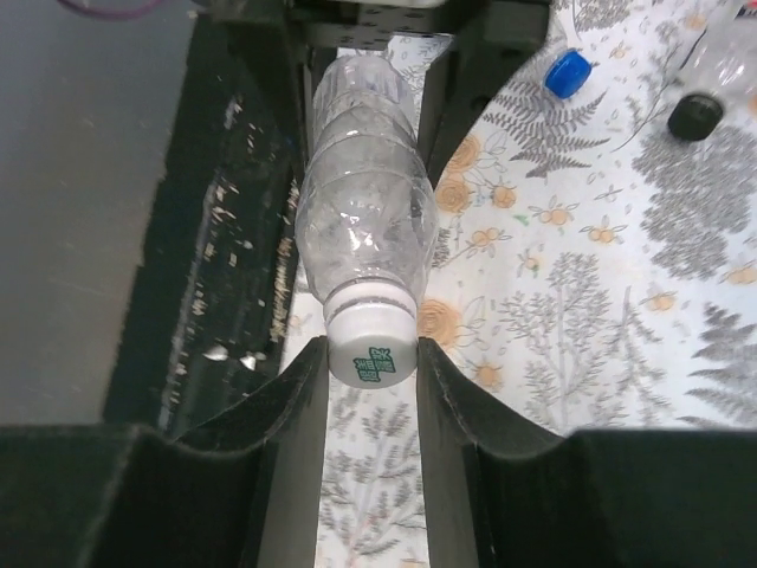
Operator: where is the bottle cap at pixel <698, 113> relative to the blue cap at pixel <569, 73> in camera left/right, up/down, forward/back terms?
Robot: 8 cm to the right, 3 cm down, 2 cm back
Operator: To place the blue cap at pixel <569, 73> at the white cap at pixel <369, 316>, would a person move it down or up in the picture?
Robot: down
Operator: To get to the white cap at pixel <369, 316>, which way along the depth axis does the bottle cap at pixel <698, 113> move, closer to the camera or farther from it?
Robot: closer
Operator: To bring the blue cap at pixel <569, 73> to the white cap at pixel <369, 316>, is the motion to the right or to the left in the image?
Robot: left
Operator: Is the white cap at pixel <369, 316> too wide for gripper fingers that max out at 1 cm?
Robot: yes
